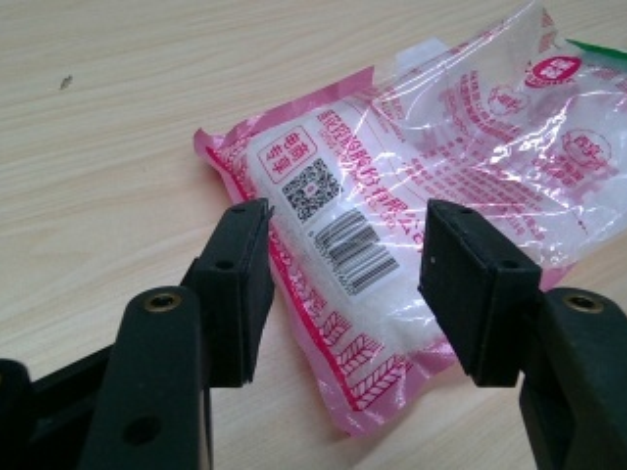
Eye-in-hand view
* **depth to the point at (592,124):** 0.18 metres.
* **Distance (the bag at (451,167), the point at (547,57)):** 0.09 metres.
* **foreground pick, the bag at (451,167) vs the point at (167,100):** The bag at (451,167).
* **the point at (488,114) z distance from camera:** 0.20 metres.
* **lens-to-point at (334,57) distance:** 0.30 metres.
* **the point at (547,57) depth from viewpoint:** 0.21 metres.
* **the point at (279,355) depth from viewpoint:** 0.17 metres.
* **depth to the point at (392,196):** 0.17 metres.
